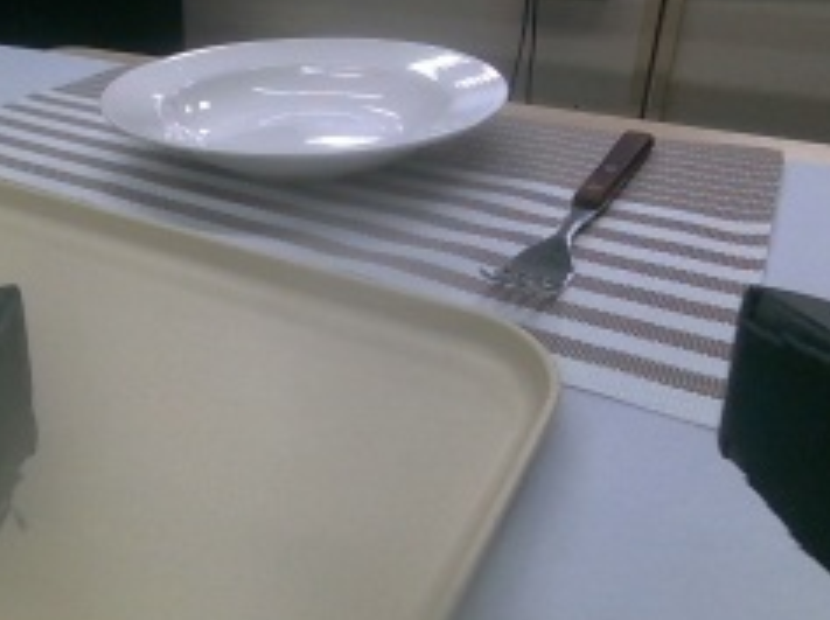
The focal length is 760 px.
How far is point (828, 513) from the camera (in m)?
0.072
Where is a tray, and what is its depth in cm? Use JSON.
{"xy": [295, 415], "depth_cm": 21.6}
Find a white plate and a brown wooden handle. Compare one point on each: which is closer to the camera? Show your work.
White plate: at (295, 106), depth ~ 46.3 cm
Brown wooden handle: at (632, 152), depth ~ 37.5 cm
Depths: 37.5 < 46.3
Closer to the camera: brown wooden handle
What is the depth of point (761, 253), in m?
0.298
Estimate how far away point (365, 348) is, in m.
0.244
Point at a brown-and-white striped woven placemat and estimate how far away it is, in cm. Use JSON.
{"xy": [407, 222], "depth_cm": 33.1}
